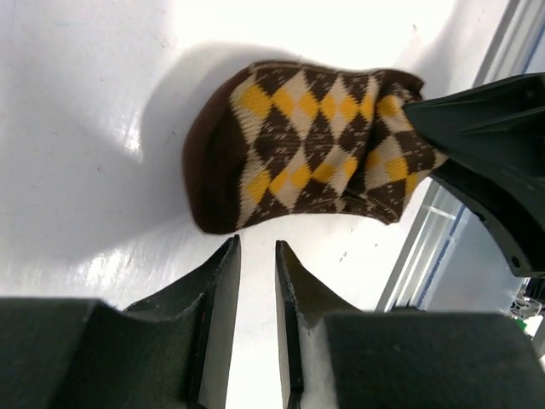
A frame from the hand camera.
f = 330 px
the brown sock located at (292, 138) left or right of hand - right
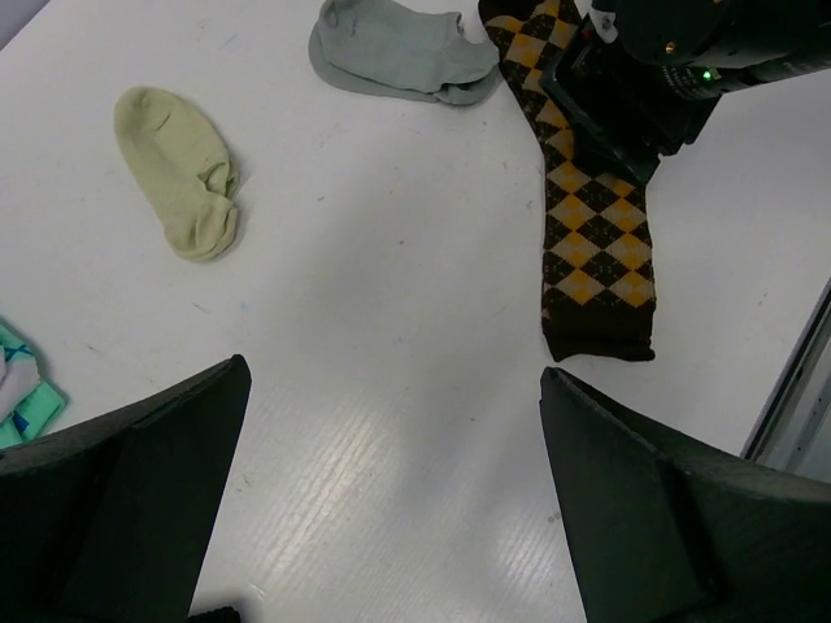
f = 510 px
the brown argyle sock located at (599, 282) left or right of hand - right
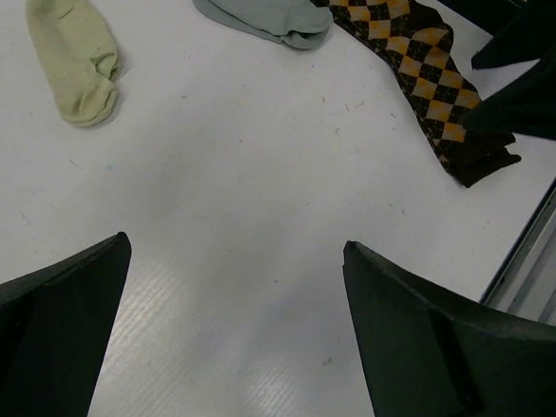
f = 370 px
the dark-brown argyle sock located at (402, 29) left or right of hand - right
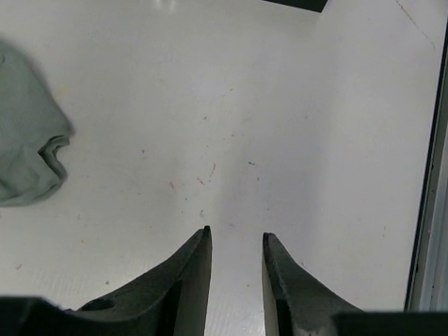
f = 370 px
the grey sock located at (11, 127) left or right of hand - left
